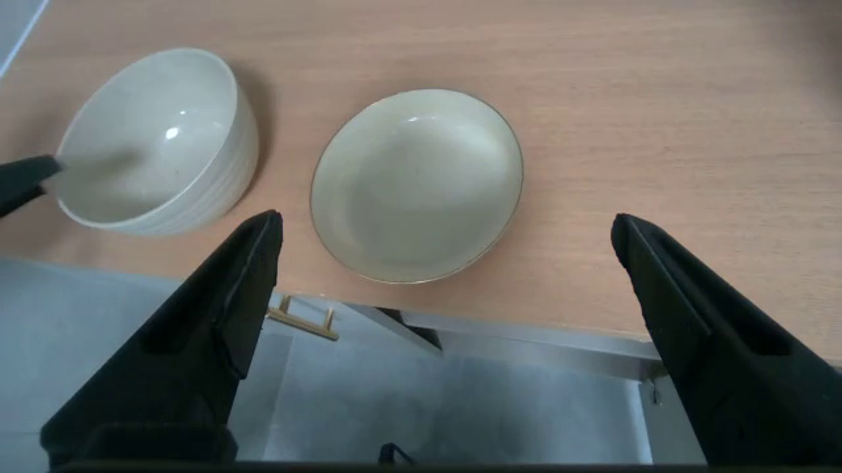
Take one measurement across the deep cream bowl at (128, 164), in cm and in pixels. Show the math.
Physical size ≈ 15.0 cm
Edges: (57, 200), (248, 104)
Size in pixels = √((248 - 57)² + (200 - 104)²) = 214 px
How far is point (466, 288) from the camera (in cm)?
27.1
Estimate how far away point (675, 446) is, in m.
0.610
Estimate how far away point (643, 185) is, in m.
0.273
